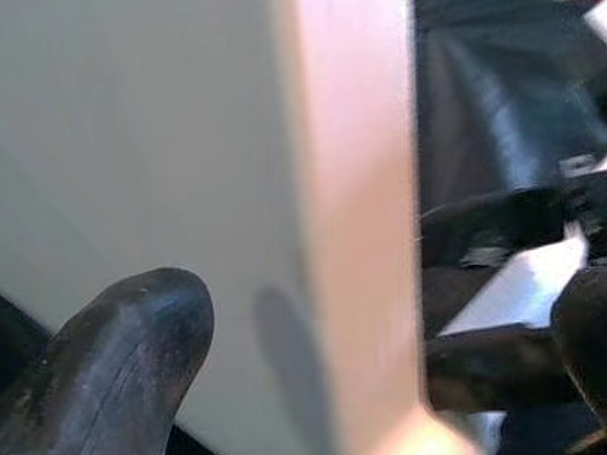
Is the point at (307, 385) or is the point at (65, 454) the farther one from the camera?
From the camera's viewpoint, the farther of the point at (307, 385) and the point at (65, 454) is the point at (307, 385).

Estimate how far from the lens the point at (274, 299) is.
Looking through the camera, the point at (274, 299) is about 170 mm away.

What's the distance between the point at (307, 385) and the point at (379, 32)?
From the point at (307, 385) to the point at (379, 32) it is 110 mm.

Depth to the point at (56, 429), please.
Looking through the camera, the point at (56, 429) is about 61 mm away.

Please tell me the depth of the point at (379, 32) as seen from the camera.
In camera coordinates, the point at (379, 32) has a depth of 129 mm.

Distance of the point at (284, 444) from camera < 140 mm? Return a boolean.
False

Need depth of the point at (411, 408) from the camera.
From where the picture was taken, the point at (411, 408) is about 201 mm away.

